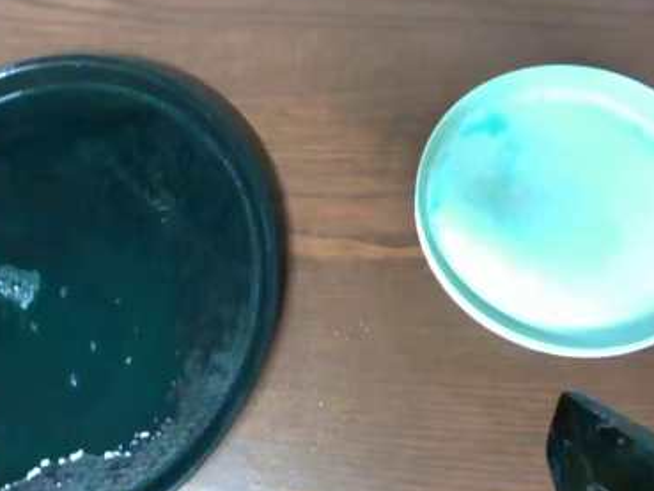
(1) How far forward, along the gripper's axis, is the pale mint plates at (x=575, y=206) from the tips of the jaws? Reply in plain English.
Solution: Looks like 27.5 cm.
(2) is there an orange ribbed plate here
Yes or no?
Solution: No
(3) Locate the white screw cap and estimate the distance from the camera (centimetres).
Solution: I don't see a white screw cap.
